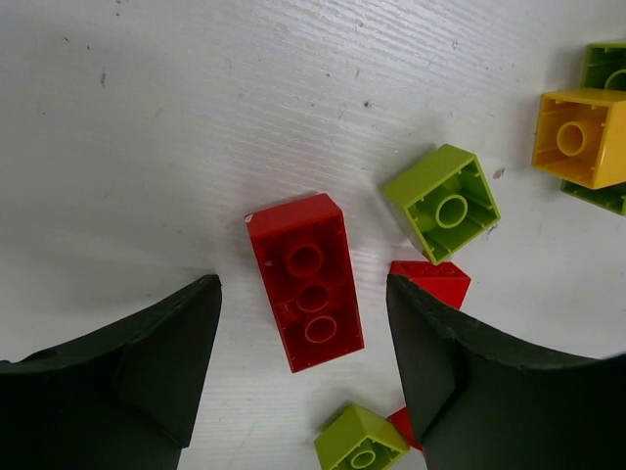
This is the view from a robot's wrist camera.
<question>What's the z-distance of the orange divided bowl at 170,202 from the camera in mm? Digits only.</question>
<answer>not in the image</answer>
<question>Would you say the long red lego lies more than 80 millimeters from where the camera is?</question>
<answer>yes</answer>
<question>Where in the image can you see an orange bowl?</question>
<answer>not in view</answer>
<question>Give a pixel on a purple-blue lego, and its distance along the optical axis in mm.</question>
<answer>no purple-blue lego visible</answer>
<question>Locate a lime lego with one point.</question>
<answer>443,204</answer>
